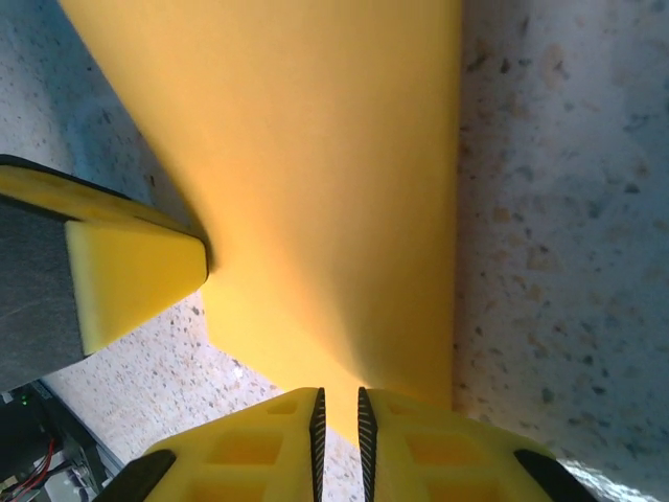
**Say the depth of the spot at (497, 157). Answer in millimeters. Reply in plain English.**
I'd estimate 67 mm.

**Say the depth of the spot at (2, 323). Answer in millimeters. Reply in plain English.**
I'd estimate 96 mm.

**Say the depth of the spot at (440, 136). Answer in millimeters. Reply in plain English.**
I'd estimate 69 mm.

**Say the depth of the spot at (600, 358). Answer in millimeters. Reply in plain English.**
I'd estimate 68 mm.

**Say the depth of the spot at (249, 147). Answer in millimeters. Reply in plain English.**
I'd estimate 97 mm.

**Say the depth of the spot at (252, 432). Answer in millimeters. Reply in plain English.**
I'd estimate 69 mm.

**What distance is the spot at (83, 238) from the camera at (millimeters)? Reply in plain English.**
Around 97 mm.

